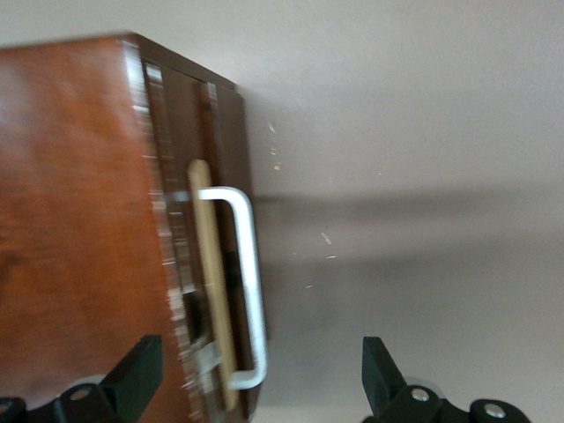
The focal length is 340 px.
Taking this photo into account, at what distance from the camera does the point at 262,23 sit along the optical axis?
348 mm

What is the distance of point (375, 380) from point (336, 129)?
0.294 meters

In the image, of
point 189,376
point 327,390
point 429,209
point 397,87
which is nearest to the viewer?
point 189,376

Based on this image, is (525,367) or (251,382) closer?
(251,382)

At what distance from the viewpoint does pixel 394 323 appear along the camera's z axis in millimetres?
422

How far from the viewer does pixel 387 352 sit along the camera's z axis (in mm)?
131

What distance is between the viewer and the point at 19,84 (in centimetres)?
18.1

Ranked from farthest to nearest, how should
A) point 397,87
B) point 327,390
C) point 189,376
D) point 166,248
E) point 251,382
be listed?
point 327,390, point 397,87, point 251,382, point 189,376, point 166,248

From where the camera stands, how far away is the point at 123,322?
211 millimetres

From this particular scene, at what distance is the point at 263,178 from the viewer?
39.6cm

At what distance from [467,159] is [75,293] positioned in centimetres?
37.5

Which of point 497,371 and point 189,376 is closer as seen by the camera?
point 189,376

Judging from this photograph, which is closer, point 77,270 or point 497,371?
point 77,270

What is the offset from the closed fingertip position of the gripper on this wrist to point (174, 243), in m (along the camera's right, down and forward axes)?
(-0.054, -0.046, 0.037)

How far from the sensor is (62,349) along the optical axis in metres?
0.222

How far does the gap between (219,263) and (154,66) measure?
134mm

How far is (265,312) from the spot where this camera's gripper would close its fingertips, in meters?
0.283

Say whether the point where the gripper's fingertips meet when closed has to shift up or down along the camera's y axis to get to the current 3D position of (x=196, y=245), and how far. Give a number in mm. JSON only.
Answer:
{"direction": "up", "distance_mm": 42}

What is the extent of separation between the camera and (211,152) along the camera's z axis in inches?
10.19

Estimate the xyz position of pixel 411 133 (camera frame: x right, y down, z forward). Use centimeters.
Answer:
(13.6, -8.8, 36.4)

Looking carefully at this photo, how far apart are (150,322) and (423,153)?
31.1 centimetres

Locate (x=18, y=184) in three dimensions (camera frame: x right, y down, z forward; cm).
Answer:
(-15.4, -1.8, 19.6)

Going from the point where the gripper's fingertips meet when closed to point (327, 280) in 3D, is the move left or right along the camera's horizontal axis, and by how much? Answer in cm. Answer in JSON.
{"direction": "right", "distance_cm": 6.2}

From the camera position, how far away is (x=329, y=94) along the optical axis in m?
0.363

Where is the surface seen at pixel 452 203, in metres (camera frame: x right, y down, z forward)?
(0.186, -0.014, 0.377)

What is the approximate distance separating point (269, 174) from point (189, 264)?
19.9 centimetres

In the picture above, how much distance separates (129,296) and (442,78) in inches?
13.67
